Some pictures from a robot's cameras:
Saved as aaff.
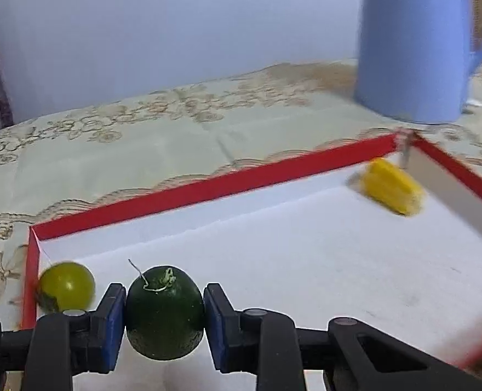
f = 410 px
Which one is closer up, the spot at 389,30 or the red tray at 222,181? red tray at 222,181
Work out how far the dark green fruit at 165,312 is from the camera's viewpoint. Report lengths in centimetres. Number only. 12.8
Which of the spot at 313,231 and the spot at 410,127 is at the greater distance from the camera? spot at 410,127
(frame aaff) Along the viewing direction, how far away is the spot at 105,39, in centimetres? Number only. 108.1
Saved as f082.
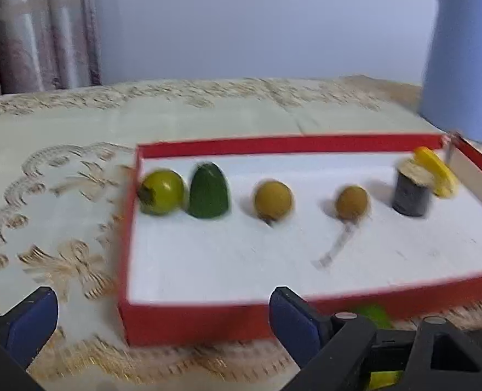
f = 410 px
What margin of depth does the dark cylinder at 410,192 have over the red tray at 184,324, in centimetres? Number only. 12.0
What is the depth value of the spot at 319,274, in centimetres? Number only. 25.8
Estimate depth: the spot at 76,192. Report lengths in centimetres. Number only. 33.1
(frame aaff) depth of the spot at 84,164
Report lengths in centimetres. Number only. 39.1
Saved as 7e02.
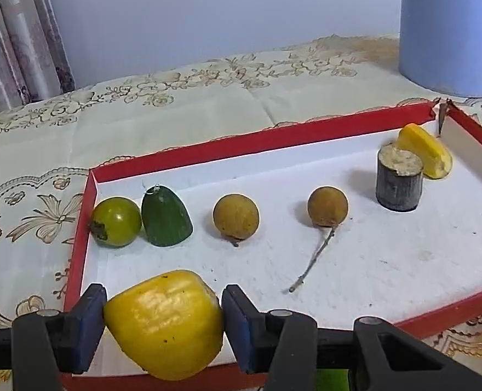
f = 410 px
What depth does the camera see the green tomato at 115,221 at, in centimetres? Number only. 26.0
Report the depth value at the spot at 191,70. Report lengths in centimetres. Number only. 55.4
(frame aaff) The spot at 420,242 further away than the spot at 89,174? No.
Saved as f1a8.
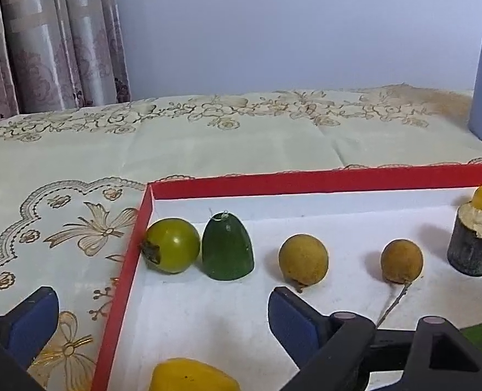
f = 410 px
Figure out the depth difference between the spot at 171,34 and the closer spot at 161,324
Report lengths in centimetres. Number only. 96.7
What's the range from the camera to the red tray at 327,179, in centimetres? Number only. 29.8
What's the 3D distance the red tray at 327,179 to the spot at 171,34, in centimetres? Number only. 104.6
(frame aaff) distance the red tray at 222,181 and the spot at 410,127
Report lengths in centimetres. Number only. 26.7
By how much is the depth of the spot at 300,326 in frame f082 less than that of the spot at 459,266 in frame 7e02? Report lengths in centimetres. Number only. 11.9
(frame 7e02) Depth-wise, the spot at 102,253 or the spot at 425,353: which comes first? spot at 425,353
